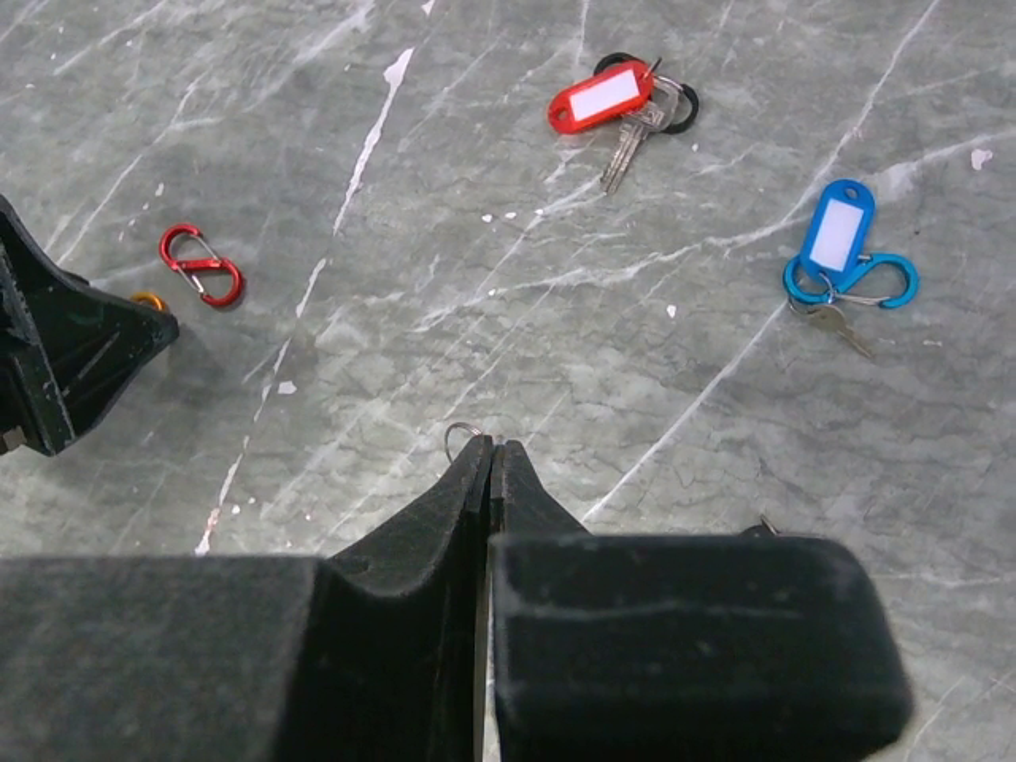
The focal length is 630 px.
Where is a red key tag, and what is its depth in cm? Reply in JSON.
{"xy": [619, 91], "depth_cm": 27.3}
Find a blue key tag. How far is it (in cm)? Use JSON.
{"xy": [845, 215], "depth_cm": 25.4}
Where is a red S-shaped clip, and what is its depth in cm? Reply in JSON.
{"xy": [184, 269], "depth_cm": 30.5}
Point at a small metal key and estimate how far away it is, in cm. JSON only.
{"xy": [654, 118], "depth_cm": 27.3}
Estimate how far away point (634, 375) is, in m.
0.266
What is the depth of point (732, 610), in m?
0.039
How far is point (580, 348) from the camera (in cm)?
27.1
